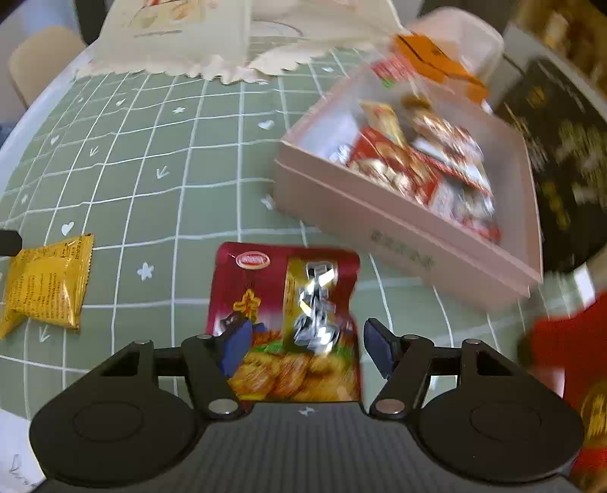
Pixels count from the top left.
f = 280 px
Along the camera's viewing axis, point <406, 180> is 20.5 cm out.
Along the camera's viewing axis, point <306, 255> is 18.7 cm out.
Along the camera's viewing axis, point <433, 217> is 15.3 cm out.
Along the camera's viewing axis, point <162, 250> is 19.0 cm out.
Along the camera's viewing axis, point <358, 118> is 28.3 cm out.
